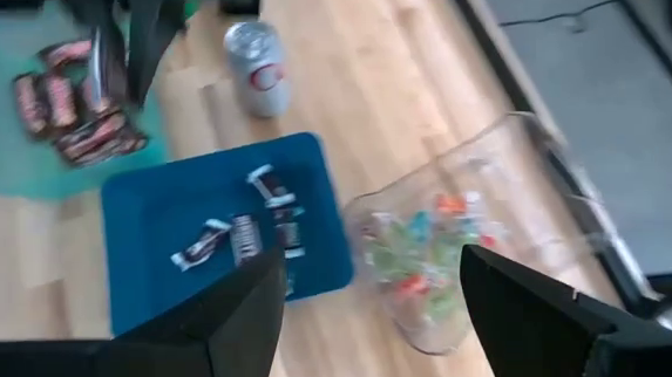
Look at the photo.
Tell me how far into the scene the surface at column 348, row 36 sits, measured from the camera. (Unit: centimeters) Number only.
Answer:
57.5
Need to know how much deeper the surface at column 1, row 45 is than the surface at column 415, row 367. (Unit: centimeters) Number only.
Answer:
9.0
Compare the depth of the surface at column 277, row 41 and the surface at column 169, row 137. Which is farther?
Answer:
surface at column 169, row 137
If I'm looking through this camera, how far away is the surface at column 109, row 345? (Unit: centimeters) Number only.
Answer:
3.7
